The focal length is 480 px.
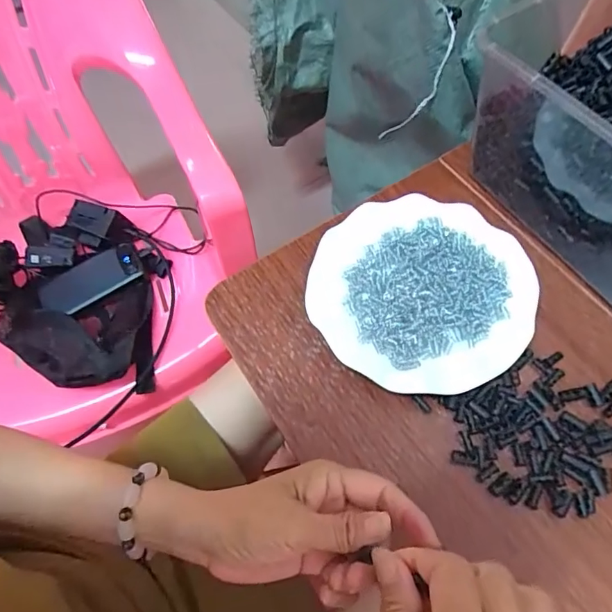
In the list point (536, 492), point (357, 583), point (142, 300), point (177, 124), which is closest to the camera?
point (357, 583)

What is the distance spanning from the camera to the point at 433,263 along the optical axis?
0.42 m

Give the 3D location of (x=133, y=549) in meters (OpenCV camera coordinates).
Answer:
(-0.108, 0.152, 0.300)

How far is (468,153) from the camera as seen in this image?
485mm

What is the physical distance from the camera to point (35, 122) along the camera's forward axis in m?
0.66

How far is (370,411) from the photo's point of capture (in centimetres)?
38.5

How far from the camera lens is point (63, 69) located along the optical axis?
25.38 inches

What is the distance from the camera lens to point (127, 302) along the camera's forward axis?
668mm

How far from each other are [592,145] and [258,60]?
68.6 centimetres

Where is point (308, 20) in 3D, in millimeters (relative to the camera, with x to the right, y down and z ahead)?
(4, -413, 693)

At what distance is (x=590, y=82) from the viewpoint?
419 millimetres

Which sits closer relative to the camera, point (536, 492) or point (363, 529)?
point (363, 529)

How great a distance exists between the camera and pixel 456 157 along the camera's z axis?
492mm

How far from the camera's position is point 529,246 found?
0.43 metres

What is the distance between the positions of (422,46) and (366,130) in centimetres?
20.4

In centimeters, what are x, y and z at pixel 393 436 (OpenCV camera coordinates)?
(6.9, 10.3, 37.7)

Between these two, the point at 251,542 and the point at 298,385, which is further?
the point at 298,385

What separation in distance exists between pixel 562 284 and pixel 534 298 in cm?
4.9

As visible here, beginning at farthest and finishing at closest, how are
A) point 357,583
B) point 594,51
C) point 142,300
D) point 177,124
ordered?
point 142,300, point 177,124, point 594,51, point 357,583

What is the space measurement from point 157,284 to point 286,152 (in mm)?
491

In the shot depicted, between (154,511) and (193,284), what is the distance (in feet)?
1.55

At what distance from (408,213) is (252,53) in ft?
2.00

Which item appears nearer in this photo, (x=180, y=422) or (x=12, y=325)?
(x=180, y=422)
